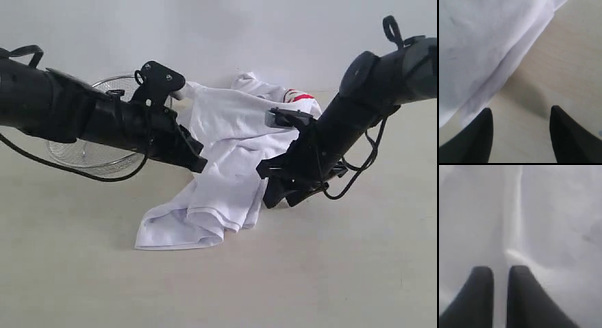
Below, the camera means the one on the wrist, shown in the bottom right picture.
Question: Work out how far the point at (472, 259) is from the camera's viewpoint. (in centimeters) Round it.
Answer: Maybe 23 centimeters.

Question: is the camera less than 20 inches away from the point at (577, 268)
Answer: Yep.

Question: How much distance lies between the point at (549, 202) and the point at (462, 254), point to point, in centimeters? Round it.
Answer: 6 centimeters

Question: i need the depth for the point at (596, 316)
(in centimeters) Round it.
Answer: Depth: 22 centimeters.

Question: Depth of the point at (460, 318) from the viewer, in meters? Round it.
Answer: 0.09 meters.

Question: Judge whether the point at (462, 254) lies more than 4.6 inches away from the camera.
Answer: Yep.

